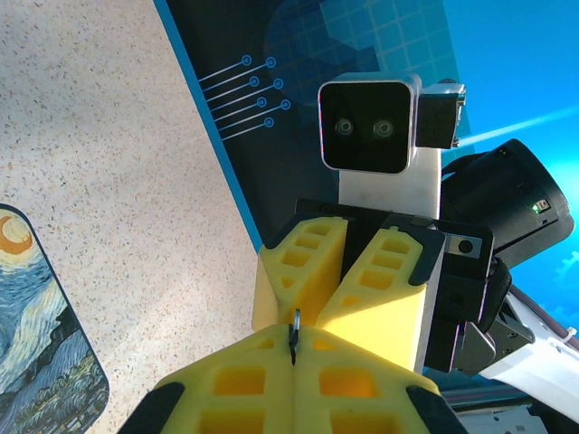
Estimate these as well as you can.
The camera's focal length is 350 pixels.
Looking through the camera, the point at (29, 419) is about six inches away.
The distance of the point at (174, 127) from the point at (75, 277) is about eleven inches.
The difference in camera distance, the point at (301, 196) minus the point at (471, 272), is twenty inches.
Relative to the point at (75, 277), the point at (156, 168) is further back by six inches.
